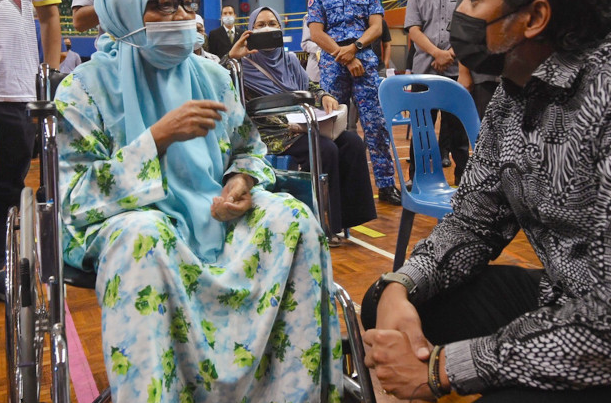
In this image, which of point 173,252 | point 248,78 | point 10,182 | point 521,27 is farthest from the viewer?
point 248,78

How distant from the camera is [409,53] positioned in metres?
5.40

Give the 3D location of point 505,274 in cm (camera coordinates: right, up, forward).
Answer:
(37, -14, 122)

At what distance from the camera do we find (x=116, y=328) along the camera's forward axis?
1163mm

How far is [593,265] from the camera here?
0.88m

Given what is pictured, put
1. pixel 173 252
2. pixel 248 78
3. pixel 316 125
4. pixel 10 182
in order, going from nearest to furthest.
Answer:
pixel 173 252
pixel 316 125
pixel 10 182
pixel 248 78

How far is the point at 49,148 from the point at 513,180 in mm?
820

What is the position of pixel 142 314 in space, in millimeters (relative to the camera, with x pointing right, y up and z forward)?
(-277, -192, 1170)

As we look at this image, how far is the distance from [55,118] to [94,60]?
0.29m

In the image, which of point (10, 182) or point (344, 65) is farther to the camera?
point (344, 65)

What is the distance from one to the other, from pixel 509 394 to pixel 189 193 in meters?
0.82

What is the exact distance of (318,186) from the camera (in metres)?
1.47

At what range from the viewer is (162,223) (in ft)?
4.13

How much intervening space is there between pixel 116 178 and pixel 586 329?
905 mm

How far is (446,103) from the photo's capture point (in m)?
2.36

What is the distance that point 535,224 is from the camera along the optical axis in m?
1.05

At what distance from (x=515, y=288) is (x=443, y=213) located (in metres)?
0.81

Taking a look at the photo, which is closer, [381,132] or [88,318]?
[88,318]

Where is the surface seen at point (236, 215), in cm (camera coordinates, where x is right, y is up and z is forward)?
(-14, -3, 140)

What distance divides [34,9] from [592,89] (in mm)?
2111

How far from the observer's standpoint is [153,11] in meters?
1.45

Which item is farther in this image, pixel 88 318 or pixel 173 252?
pixel 88 318

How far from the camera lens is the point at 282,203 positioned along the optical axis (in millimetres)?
1357
